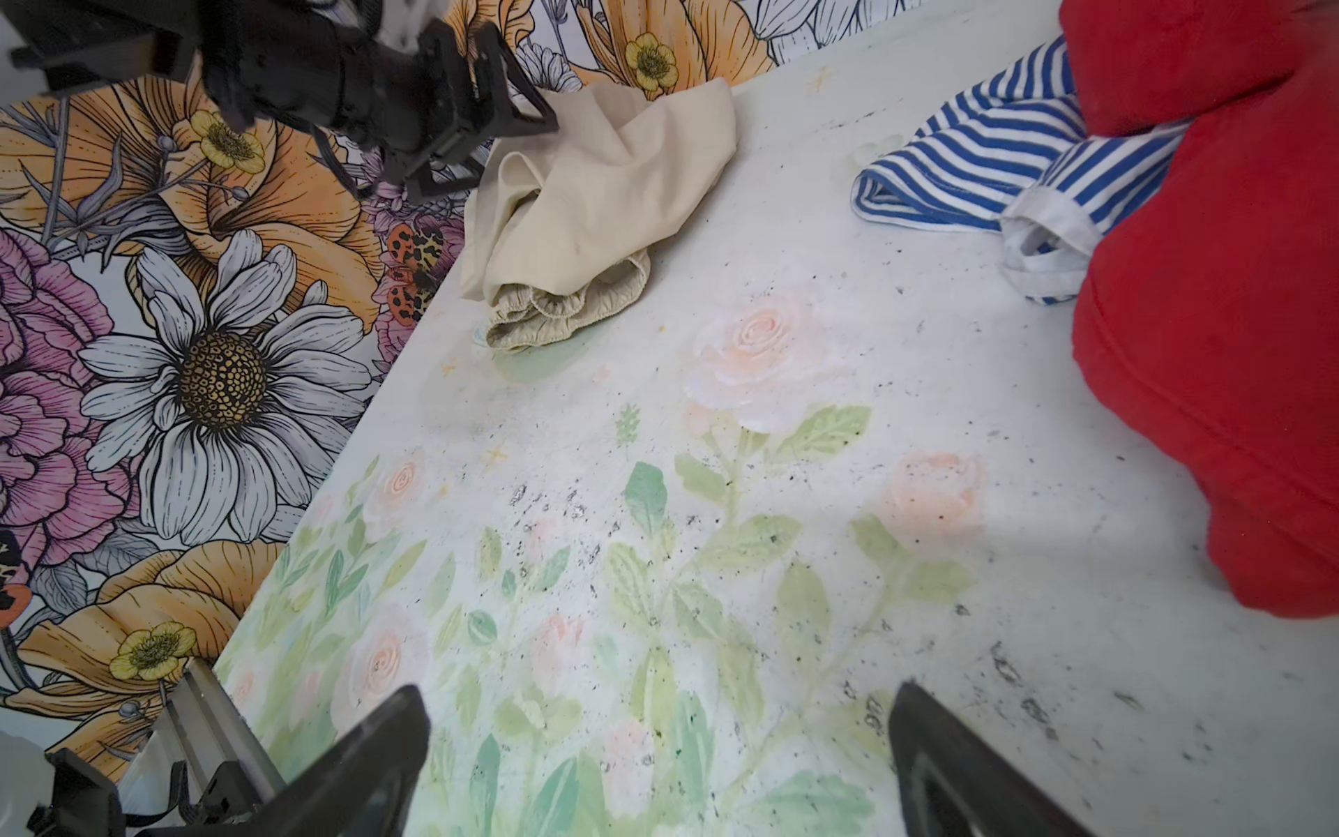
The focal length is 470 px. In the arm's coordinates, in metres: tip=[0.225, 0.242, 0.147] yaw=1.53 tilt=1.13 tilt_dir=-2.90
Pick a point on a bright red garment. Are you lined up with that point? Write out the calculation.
Bright red garment: at (1206, 318)
Where the gripper would land, going straight down: (826, 742)
Error right in the picture ~ 0.136 m
Error up in the picture ~ 0.081 m
Picture right, in the arm's axes = (cos(yaw), sin(yaw)) = (cos(1.53), sin(1.53)) = (0.041, 0.999)
Picture up, in the arm's axes = (-sin(yaw), cos(yaw)) = (-0.999, 0.041)
Move = error right * picture right + error up * picture up = 0.136 * (0.041, 0.999) + 0.081 * (-0.999, 0.041) = (-0.075, 0.139) m
Target = tip + move = (0.225, 0.242) + (-0.075, 0.139) = (0.150, 0.381) m
Length of the move = sqrt((-0.075)**2 + 0.139**2) = 0.158 m
Lined up (within 0.02 m)? 0.158 >= 0.02, so no
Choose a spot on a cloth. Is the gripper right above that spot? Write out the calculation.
Cloth: at (583, 193)
Where the gripper would land, going straight down: (826, 742)
Error right in the picture ~ -0.101 m
Error up in the picture ~ 0.360 m
Picture right, in the arm's axes = (cos(yaw), sin(yaw)) = (cos(1.53), sin(1.53)) = (0.041, 0.999)
Picture up, in the arm's axes = (-sin(yaw), cos(yaw)) = (-0.999, 0.041)
Move = error right * picture right + error up * picture up = -0.101 * (0.041, 0.999) + 0.360 * (-0.999, 0.041) = (-0.364, -0.086) m
Target = tip + move = (0.225, 0.242) + (-0.364, -0.086) = (-0.139, 0.156) m
Length of the move = sqrt((-0.364)**2 + (-0.086)**2) = 0.374 m
Lined up (within 0.02 m)? 0.374 >= 0.02, so no
